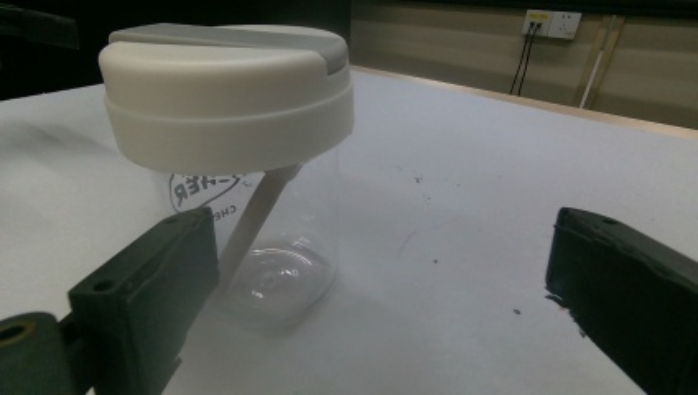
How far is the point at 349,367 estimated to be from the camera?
0.494 feet

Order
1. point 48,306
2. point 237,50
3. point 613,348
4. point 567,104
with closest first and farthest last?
point 613,348 < point 237,50 < point 48,306 < point 567,104

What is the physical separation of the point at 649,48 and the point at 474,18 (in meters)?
0.58

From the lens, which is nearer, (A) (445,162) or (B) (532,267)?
(B) (532,267)

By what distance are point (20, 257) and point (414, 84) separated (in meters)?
0.45

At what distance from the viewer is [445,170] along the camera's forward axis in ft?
0.97

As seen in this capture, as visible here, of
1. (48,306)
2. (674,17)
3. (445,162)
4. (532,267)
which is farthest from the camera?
(674,17)

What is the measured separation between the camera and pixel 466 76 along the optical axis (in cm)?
149.8

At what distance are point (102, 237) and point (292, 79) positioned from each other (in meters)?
0.19

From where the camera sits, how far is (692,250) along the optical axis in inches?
8.47

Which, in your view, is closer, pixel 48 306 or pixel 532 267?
pixel 48 306

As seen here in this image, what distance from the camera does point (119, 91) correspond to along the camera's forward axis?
3.82 inches

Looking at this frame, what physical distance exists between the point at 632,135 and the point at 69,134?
559mm

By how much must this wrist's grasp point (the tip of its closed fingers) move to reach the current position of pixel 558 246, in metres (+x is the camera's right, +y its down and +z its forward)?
(0.041, 0.005, -0.027)

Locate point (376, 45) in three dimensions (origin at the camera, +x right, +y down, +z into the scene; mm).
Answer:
(126, -691, 1626)

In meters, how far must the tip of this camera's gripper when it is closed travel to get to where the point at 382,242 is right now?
0.11

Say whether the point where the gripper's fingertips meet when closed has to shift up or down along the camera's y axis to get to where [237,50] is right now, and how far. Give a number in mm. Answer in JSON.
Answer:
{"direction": "up", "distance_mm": 50}

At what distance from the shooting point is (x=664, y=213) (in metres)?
0.25

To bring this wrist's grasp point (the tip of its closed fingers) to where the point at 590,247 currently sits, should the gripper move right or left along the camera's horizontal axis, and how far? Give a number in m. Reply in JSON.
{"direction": "right", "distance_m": 0.043}

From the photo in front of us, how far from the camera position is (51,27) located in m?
0.29

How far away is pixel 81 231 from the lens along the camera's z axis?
8.67 inches

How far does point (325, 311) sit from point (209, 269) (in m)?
0.10

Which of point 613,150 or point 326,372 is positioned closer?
point 326,372

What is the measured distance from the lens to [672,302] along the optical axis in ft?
0.20

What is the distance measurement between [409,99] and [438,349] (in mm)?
348

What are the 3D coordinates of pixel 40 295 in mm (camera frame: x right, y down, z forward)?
(-153, 49, 176)

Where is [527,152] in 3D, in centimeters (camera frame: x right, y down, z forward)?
(16.4, -4.1, 32.6)
